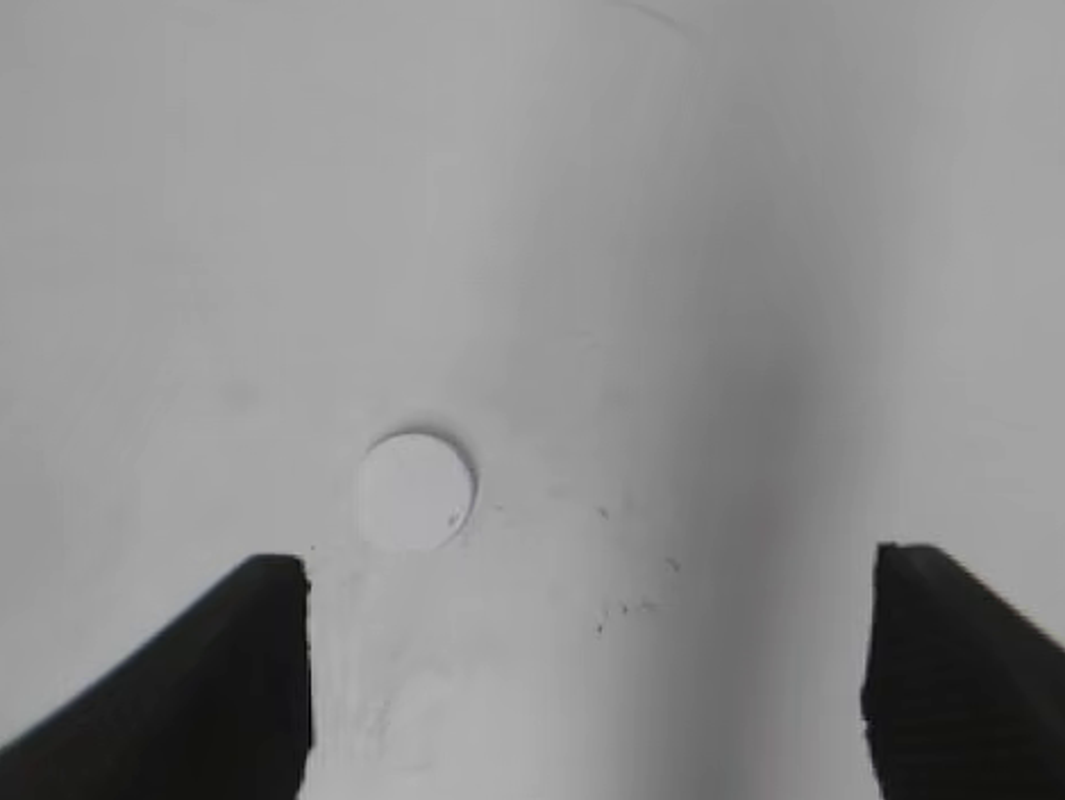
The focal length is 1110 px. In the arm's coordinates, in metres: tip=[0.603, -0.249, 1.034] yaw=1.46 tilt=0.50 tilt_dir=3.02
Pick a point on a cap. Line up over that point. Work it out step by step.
Cap: at (416, 487)
Spot straight below the gripper: (577, 534)
Offset right in the image: about -0.053 m
Offset up in the image: about 0.016 m
Image right, in the arm's axes = (cos(yaw), sin(yaw)) = (cos(1.46), sin(1.46)) = (0.111, 0.994)
Image up, in the arm's axes = (-sin(yaw), cos(yaw)) = (-0.994, 0.111)
Move = offset right * image right + offset up * image up = -0.053 * (0.111, 0.994) + 0.016 * (-0.994, 0.111) = (-0.022, -0.051) m
Target = tip + move = (0.603, -0.249) + (-0.022, -0.051) = (0.581, -0.300) m
Distance to move = sqrt((-0.022)^2 + (-0.051)^2) = 0.056 m
Lined up to begin with (within 0.02 m)? 0.056 >= 0.02, so no
